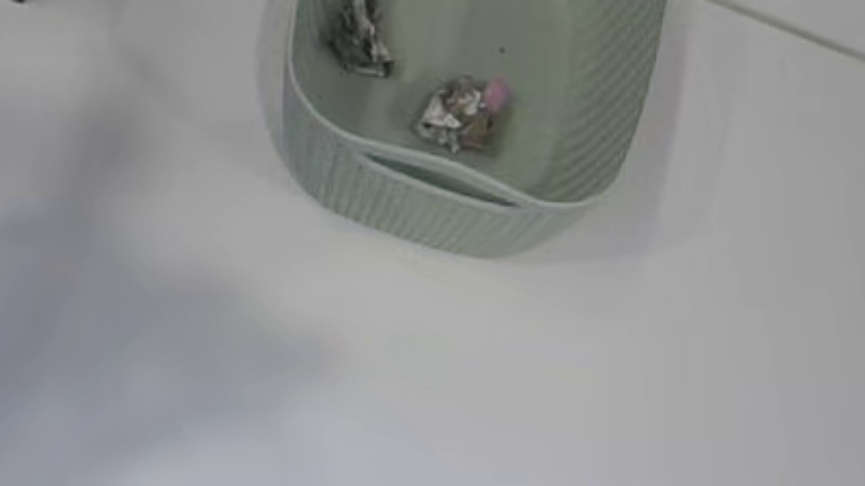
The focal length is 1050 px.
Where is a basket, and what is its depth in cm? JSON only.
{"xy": [418, 198], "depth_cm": 44.4}
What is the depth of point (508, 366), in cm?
50.3
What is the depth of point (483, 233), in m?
0.47
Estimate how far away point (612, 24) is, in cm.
52.7
